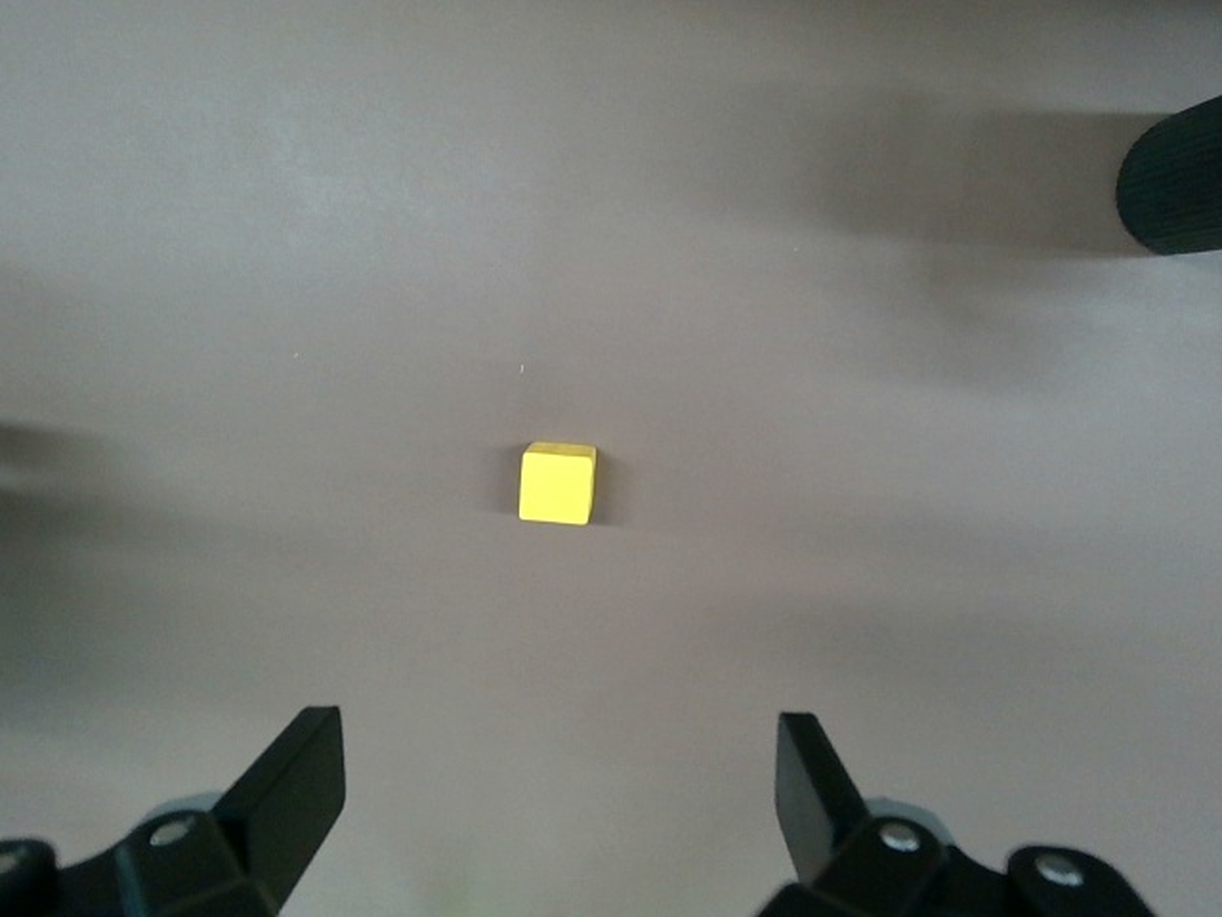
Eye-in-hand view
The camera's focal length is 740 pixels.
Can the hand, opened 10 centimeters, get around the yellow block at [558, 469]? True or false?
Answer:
True
